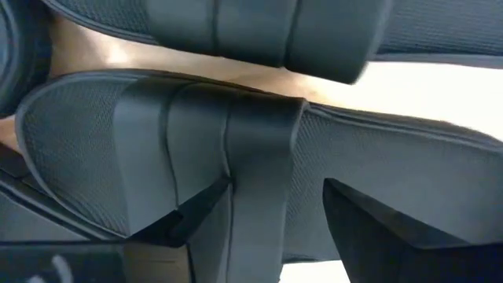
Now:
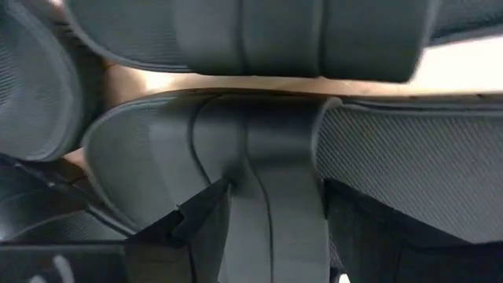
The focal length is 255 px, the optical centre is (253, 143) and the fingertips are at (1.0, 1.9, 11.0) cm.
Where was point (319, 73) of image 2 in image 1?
[283, 64]
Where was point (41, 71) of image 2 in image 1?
out of view
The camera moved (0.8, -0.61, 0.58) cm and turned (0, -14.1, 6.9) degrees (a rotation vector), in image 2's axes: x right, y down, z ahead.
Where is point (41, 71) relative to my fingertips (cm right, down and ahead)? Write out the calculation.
Match in image 1: out of view, so can't triangulate
Depth ~ 12.2 cm
Right of the camera ~ -10.3 cm
Down from the camera ~ -3.5 cm
From the fingertips = (right, down, depth) - fingertips = (-10.3, -3.5, 12.2) - (1.0, 1.9, 11.0) = (-11.3, -5.4, 1.2) cm
Between the fingers? no
